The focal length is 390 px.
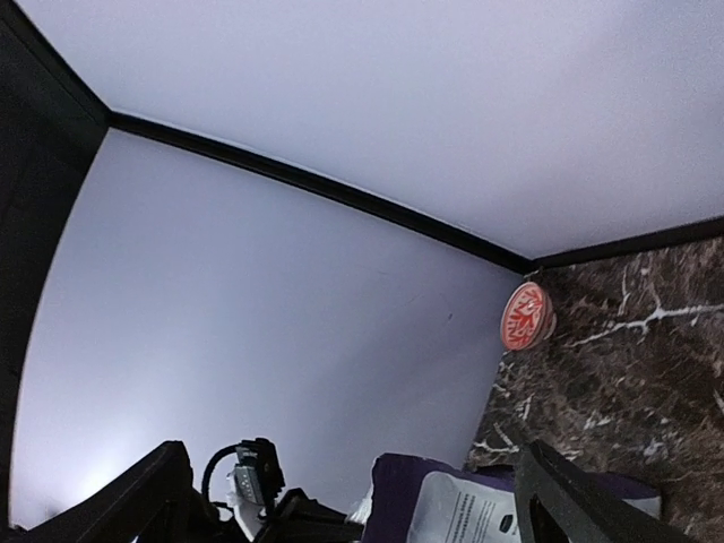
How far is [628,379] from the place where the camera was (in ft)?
1.240

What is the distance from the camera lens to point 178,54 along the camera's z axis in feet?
1.412

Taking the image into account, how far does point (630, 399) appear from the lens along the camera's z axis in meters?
0.361

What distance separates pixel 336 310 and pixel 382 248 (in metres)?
0.149

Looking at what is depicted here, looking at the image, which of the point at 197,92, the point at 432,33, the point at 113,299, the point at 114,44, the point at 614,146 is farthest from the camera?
the point at 113,299

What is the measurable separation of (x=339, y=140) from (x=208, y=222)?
314 millimetres

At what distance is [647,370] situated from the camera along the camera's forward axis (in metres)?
0.352

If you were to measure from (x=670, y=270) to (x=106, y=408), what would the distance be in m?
0.958

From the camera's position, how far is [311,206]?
0.736 metres

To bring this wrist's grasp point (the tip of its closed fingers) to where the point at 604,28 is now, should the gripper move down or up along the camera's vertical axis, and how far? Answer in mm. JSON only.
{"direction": "up", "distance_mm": 227}

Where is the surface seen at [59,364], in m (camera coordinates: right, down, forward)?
(-0.604, 0.190, 0.631)

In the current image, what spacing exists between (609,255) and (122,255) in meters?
0.857

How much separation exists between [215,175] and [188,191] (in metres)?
0.062

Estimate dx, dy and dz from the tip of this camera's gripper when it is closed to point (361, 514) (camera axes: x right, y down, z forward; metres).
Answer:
(0.008, 0.139, 0.173)

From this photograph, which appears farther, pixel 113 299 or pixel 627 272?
pixel 113 299

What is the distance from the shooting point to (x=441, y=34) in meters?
0.283

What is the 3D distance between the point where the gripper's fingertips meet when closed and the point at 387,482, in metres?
0.185

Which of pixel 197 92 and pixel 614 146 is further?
pixel 197 92

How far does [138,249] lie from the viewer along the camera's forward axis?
68.2 centimetres

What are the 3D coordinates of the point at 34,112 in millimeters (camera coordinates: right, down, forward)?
(-2311, -1167, 2006)

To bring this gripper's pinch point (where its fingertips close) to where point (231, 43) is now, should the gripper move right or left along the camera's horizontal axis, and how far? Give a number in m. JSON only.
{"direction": "left", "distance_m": 0.141}

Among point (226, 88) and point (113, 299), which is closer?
point (226, 88)

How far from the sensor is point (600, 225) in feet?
1.553

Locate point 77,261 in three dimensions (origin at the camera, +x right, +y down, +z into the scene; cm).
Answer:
(-56.1, -2.2, 66.0)

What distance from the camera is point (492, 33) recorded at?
0.846ft

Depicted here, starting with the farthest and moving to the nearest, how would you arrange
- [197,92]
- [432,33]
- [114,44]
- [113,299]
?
[113,299] → [197,92] → [114,44] → [432,33]

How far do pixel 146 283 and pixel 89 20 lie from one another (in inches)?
18.87
